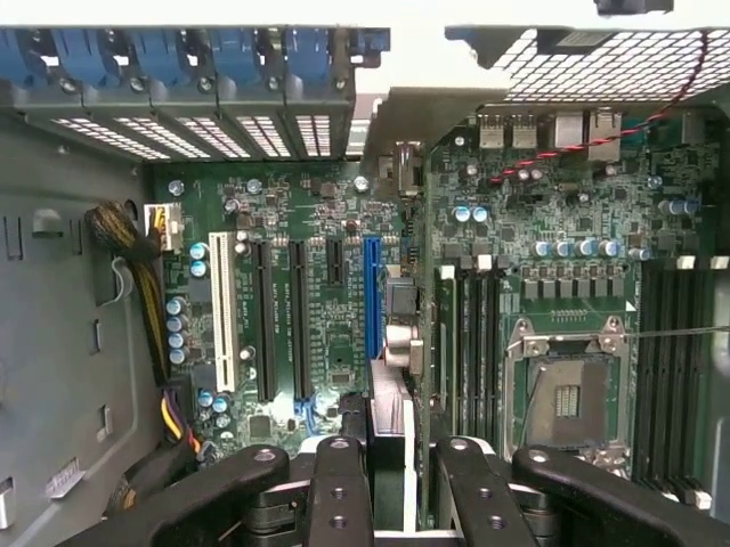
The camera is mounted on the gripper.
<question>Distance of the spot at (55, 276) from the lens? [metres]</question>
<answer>0.164 metres</answer>
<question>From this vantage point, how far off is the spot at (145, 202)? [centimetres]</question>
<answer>23.9 centimetres</answer>
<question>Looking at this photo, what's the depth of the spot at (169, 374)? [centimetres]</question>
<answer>24.8 centimetres</answer>
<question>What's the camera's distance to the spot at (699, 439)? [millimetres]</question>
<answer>274 millimetres</answer>
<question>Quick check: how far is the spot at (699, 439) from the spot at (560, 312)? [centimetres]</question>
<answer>12.2 centimetres</answer>
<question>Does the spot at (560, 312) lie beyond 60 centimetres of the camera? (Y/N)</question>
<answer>N</answer>
